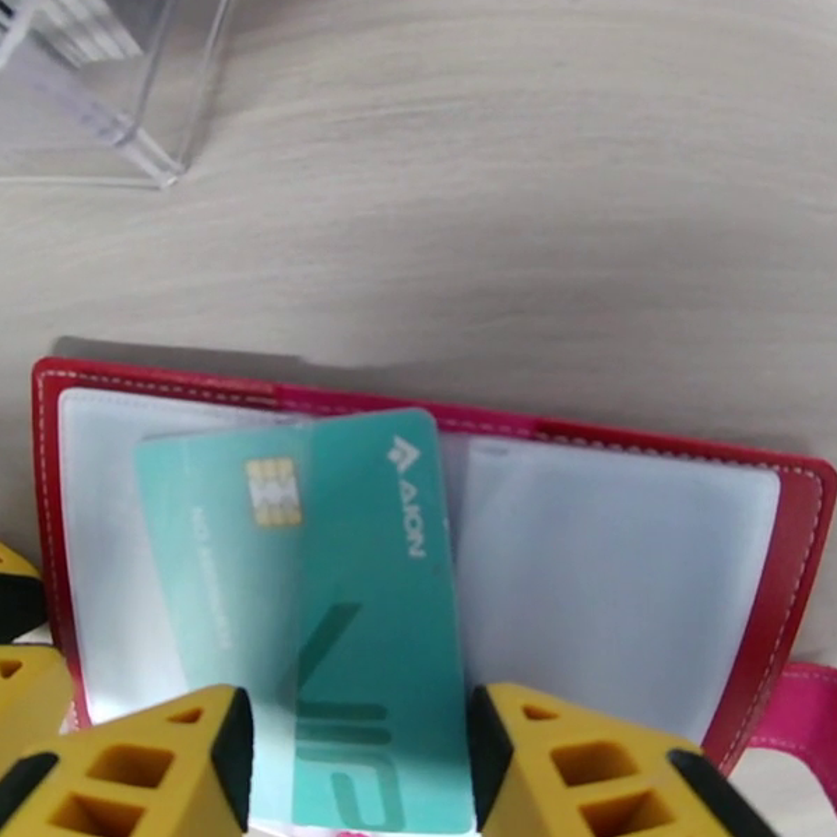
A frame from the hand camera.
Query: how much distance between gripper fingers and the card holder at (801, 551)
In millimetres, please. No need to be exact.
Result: 80 millimeters
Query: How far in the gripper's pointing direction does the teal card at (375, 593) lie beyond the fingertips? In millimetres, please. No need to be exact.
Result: 8 millimeters
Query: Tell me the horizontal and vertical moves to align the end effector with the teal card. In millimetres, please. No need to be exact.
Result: 1 millimeter left, then 22 millimeters up
